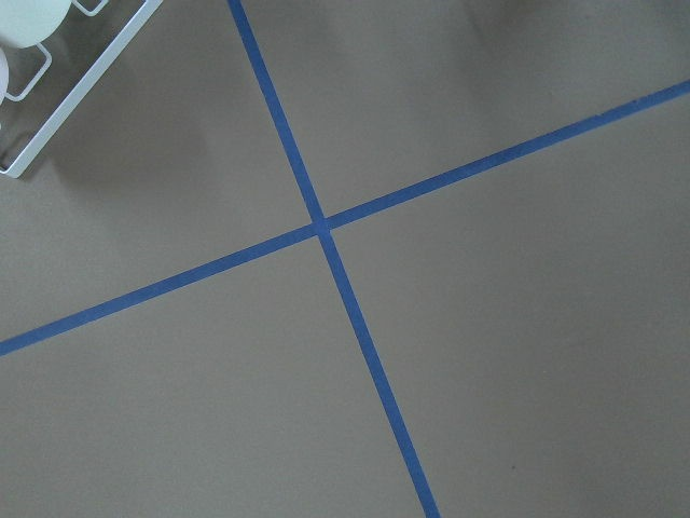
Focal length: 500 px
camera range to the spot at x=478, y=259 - 382 millimetres
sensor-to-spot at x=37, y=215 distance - 382 millimetres
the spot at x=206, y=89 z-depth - 391 millimetres
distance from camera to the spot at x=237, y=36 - 394 millimetres
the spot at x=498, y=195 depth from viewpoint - 386 millimetres
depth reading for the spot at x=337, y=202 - 385 millimetres
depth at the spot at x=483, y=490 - 369 millimetres
